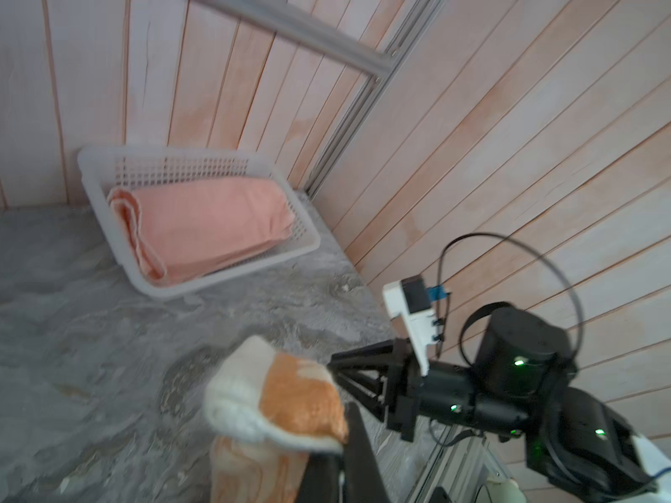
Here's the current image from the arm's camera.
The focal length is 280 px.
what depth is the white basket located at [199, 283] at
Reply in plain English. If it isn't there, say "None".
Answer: The image puts the white basket located at [199, 283] at a depth of 40.9 cm.
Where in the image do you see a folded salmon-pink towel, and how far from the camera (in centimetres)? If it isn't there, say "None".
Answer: [208, 226], 54.5 cm
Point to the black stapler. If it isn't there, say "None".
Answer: None
